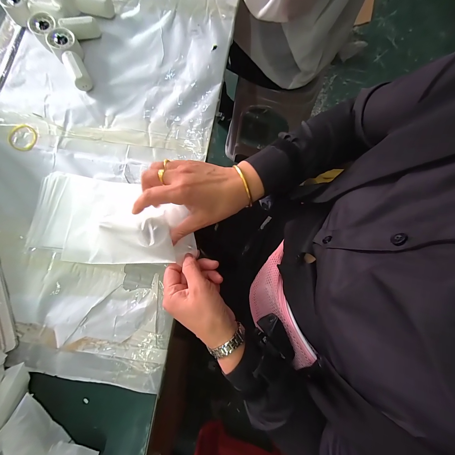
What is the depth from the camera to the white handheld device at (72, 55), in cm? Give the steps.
Edges: (52, 29), (92, 88)
Actual span across the view ~ 12.6 cm
Apparent span = sqrt((92 - 52)**2 + (88 - 29)**2) = 71 px
Focal length ~ 220 px
Distance = focal length * actual span / apparent span = 220 * 12.6 / 71 = 39.0 cm
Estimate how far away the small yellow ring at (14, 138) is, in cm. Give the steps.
Edges: (7, 137), (37, 137)
Actual span across the view ~ 5.2 cm
Apparent span = 37 - 7 = 30 px
Distance = focal length * actual span / apparent span = 220 * 5.2 / 30 = 38.1 cm
